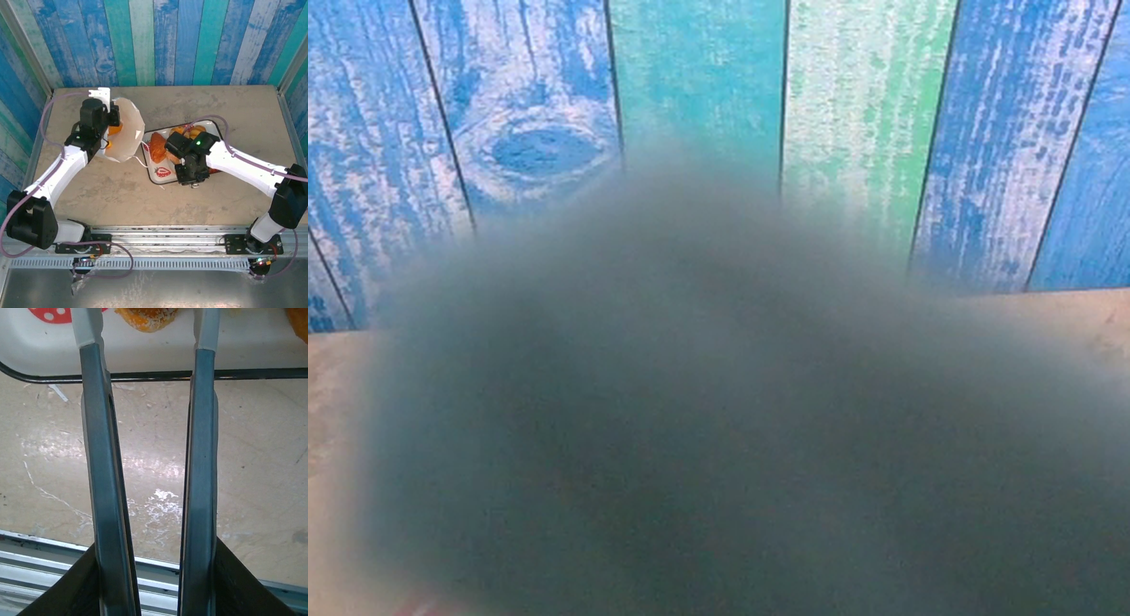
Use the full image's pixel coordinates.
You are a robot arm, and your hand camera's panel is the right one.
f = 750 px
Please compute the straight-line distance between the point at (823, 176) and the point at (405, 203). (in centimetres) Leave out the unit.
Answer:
25
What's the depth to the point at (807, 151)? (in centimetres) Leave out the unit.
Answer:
46
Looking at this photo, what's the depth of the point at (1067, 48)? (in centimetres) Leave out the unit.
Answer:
43
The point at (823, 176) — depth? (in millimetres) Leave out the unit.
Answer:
475
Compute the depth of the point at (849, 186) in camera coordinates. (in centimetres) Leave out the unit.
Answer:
48
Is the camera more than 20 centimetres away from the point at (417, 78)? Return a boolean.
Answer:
True
